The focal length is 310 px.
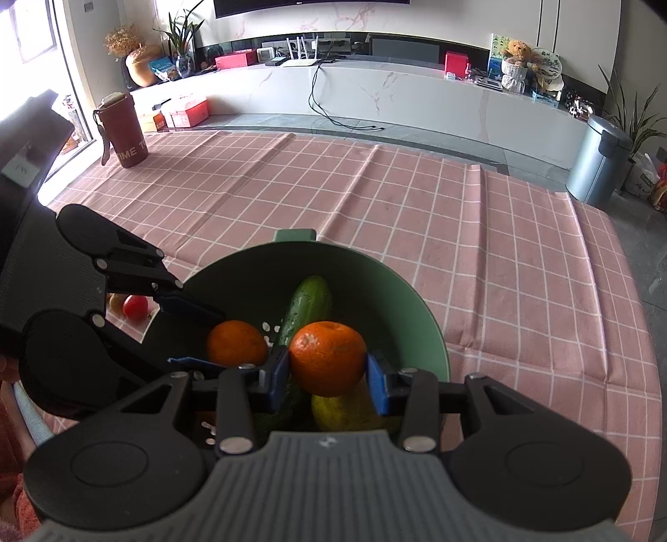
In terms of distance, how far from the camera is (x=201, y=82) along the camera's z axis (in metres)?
1.67

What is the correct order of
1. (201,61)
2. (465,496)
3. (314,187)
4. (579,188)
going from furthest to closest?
(201,61), (579,188), (314,187), (465,496)

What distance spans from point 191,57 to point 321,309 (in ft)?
7.87

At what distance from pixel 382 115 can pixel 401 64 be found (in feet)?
1.18

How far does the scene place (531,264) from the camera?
1.036 feet

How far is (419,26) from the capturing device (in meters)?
1.24

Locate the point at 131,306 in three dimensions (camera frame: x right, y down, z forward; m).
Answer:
(-0.207, 0.027, 0.281)

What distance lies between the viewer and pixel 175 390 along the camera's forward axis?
0.243 feet

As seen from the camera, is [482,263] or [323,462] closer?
[323,462]

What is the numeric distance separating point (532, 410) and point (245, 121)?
1.98 m

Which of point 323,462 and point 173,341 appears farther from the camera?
point 173,341

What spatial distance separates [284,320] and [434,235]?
218 mm

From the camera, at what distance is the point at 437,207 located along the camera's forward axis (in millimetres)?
388

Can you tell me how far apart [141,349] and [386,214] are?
0.32 meters

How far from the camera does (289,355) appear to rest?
133 mm

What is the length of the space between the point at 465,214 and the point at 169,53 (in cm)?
256.7

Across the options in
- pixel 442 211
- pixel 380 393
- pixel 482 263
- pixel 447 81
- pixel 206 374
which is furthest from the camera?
pixel 447 81

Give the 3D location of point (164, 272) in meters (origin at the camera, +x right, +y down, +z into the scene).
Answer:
(-0.108, -0.005, 0.185)

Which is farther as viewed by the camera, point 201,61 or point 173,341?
point 201,61

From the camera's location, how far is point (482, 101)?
1.24 meters

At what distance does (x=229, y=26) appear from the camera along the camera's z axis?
4.984ft

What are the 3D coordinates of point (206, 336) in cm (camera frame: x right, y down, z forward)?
(-9.7, 4.4, 23.4)

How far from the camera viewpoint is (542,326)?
262mm
